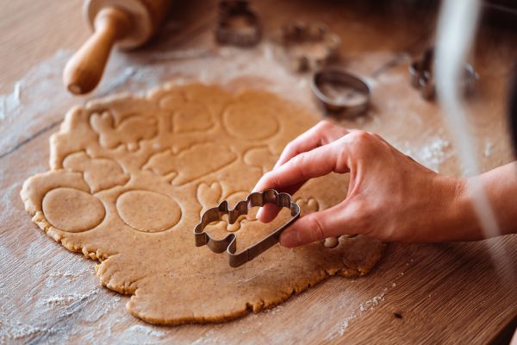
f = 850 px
Input: I'd like the real length of the lamb-shaped cookie cutter @ <234, 216>, please. Use cm. Tell me briefly.
Output: A ruler laid along the lamb-shaped cookie cutter @ <234, 216> would read about 7.3 cm.
Input: Depth estimate for the lamb-shaped cookie cutter @ <234, 216>, please. Use cm. Tell me briefly.
Output: In this image, the depth of the lamb-shaped cookie cutter @ <234, 216> is roughly 58.8 cm.
